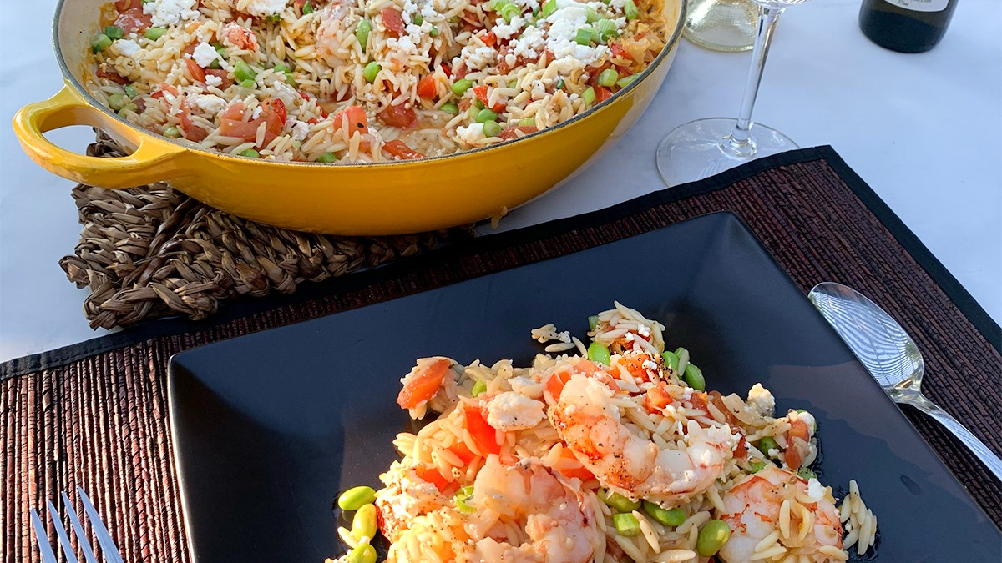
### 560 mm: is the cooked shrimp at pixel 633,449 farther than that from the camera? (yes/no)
no

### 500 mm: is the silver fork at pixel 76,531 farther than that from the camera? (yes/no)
no

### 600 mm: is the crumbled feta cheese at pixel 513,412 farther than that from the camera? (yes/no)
no

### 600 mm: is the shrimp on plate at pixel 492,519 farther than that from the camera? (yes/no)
no

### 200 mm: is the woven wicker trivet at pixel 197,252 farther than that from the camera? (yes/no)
yes

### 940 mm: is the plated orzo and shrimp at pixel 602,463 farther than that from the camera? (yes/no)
no

